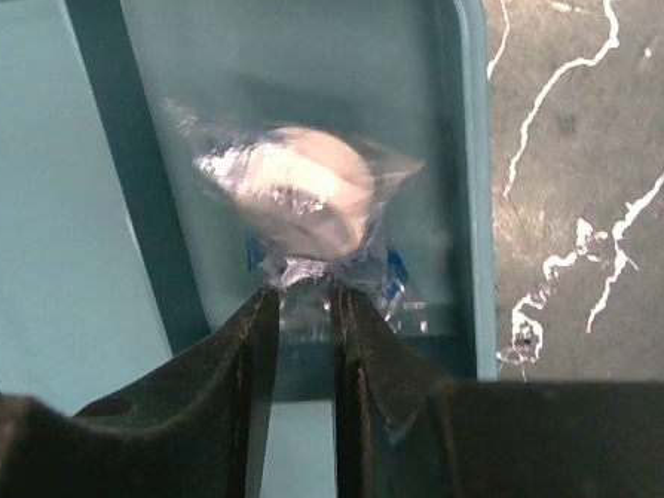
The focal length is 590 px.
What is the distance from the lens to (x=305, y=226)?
0.134 meters

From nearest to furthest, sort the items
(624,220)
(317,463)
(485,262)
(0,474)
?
1. (0,474)
2. (485,262)
3. (624,220)
4. (317,463)

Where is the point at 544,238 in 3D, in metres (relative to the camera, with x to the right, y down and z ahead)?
(0.055, -0.003, 0.151)

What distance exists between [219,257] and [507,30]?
92 mm

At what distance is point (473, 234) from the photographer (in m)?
0.121

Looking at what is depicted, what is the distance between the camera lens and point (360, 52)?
0.132 metres

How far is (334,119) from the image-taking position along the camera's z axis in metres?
0.139

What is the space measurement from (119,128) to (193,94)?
19mm

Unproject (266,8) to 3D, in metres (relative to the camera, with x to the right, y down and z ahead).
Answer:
(-0.015, -0.054, 0.129)

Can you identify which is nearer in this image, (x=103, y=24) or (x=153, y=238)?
(x=103, y=24)

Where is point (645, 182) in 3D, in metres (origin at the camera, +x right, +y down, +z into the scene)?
(0.077, -0.016, 0.142)

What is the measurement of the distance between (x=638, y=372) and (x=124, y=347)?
0.493 ft

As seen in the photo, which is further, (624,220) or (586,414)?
(624,220)

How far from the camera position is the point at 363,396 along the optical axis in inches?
3.18

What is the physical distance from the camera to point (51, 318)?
173 millimetres

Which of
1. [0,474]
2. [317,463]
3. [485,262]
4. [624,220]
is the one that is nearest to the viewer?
[0,474]

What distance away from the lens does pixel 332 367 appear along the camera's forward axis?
0.147 metres

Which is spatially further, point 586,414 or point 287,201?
point 287,201

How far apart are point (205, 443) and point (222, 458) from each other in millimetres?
12

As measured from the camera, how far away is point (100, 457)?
0.044 m

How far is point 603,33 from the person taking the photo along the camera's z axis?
12.7cm

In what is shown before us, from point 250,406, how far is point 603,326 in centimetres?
10.5

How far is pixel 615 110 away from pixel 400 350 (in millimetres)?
82
